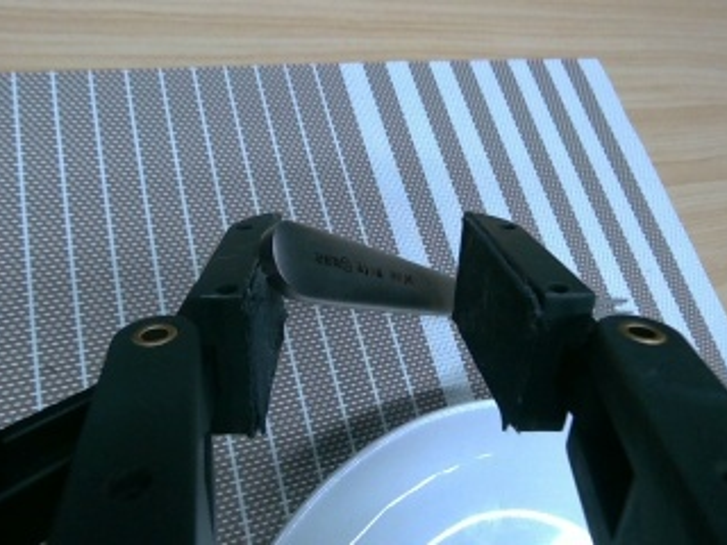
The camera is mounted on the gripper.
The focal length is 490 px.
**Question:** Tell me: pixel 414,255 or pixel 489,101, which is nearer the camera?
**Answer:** Pixel 414,255, it seems.

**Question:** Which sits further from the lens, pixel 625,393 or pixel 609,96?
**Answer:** pixel 609,96

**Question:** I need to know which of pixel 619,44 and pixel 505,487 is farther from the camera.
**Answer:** I'd go with pixel 619,44.

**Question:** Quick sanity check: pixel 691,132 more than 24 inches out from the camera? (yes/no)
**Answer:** no

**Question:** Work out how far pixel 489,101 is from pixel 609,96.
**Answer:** Approximately 3.0 inches.

